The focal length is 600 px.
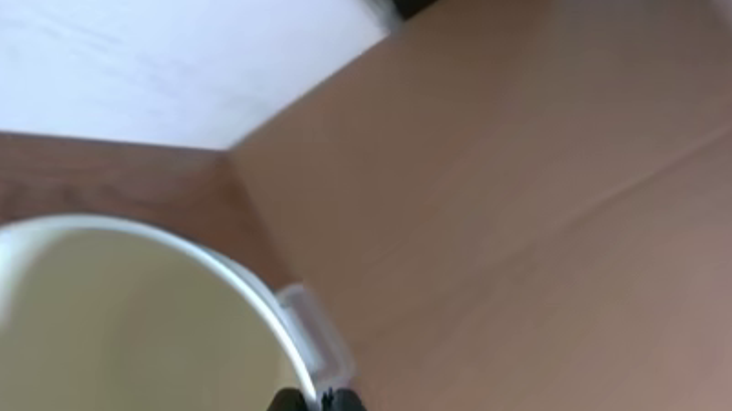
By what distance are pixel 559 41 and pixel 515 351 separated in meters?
0.510

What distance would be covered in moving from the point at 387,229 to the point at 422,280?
0.106 m

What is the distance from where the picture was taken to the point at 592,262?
99.2cm

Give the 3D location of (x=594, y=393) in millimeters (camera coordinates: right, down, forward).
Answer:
(370, 309, 1007)

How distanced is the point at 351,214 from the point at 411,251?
122 mm

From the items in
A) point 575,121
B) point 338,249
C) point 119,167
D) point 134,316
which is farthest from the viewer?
point 338,249

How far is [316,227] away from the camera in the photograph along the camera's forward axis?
3.469ft

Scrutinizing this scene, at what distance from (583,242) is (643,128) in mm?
197

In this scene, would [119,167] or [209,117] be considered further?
[209,117]

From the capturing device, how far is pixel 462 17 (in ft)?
3.252

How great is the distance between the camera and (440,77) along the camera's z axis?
100.5 cm

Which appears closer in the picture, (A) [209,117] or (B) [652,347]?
(A) [209,117]

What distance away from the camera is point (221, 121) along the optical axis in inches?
36.42

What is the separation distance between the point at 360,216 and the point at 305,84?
246 mm

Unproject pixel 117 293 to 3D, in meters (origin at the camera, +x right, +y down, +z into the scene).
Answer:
(-0.044, 0.016, 0.101)

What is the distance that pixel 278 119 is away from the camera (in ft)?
3.465

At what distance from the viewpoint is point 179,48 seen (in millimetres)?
634

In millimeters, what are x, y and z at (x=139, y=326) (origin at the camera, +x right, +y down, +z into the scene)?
(-42, 22, 105)

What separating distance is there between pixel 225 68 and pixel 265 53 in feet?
0.207

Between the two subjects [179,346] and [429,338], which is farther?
[429,338]

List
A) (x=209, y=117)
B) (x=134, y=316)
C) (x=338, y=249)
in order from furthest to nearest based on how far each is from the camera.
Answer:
(x=338, y=249), (x=209, y=117), (x=134, y=316)

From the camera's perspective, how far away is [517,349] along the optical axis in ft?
3.352

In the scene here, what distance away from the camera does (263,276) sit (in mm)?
957
